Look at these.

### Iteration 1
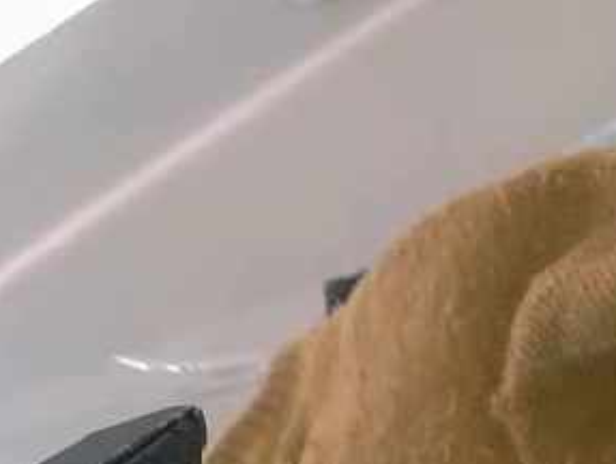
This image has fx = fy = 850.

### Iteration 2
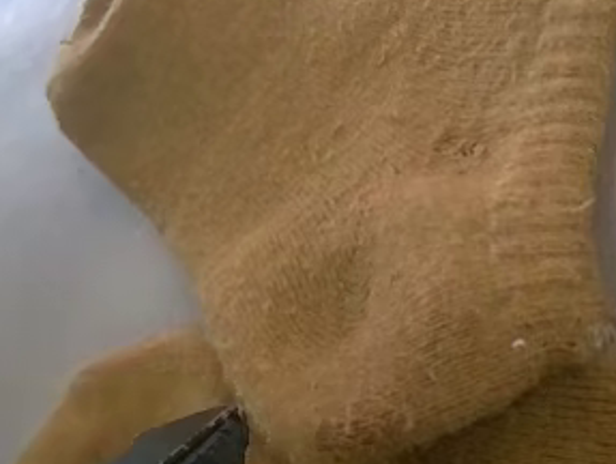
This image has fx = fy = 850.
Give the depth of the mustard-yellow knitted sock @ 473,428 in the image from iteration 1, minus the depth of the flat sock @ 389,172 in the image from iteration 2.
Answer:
-2.1 cm
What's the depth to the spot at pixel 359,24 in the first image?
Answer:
approx. 35.7 cm
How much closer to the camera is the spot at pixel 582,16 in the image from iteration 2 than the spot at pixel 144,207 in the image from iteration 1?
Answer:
25.5 cm
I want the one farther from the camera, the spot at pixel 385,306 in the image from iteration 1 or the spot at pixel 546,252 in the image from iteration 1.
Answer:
the spot at pixel 385,306 in the image from iteration 1
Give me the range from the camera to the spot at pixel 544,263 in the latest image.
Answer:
approx. 9.8 cm
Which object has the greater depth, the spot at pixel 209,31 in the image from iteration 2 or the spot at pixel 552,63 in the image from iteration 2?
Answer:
the spot at pixel 209,31 in the image from iteration 2
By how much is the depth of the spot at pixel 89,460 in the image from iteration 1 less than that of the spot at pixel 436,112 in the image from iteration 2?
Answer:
4.6 cm
